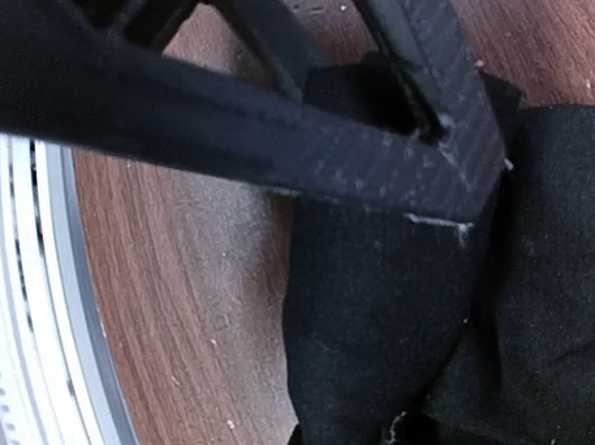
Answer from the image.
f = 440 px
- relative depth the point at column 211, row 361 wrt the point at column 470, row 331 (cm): 4.9
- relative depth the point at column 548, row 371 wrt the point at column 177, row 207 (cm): -6.7
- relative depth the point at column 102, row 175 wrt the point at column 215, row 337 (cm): 3.1
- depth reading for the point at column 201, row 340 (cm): 13.9
